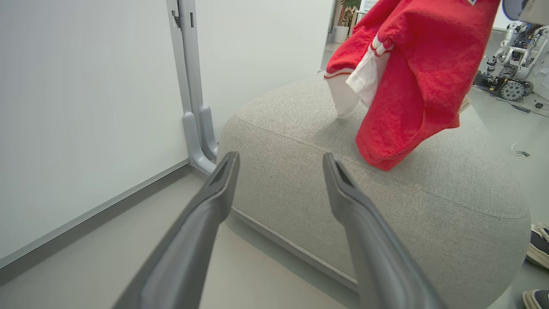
Comparing how far the cushion at pixel x=386, y=206 and the grey rail at pixel x=193, y=86 are from the camera, the farther is the grey rail.
Taking depth into account, the grey rail at pixel x=193, y=86 and the point at x=417, y=182 are 60.7 cm apart.
The estimated depth of the point at x=417, y=182 from the camera is 29.2 cm.
Seen from the camera, the point at x=284, y=262 lies at a depth of 51.1 cm.
Looking at the point at x=57, y=215 and the point at x=440, y=71, what sits nearer the lens is the point at x=440, y=71.
The point at x=370, y=223 is at a depth of 6.9 cm.
The distance from the cushion at pixel x=386, y=206 to the point at x=440, y=71 is 18.5 cm.
